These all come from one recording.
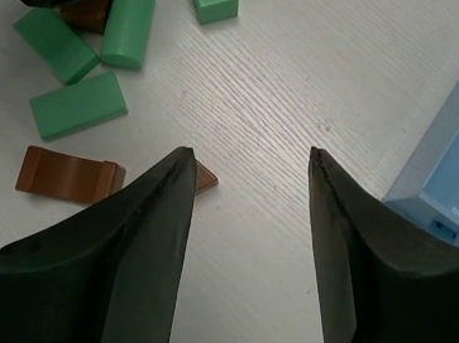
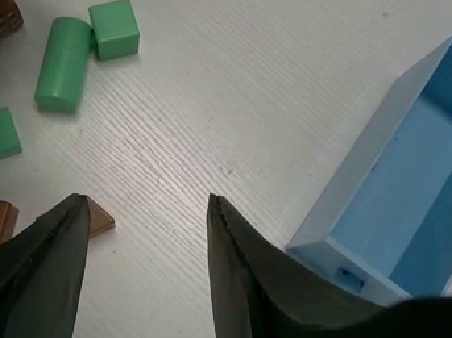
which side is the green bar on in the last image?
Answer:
left
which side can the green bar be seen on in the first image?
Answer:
left
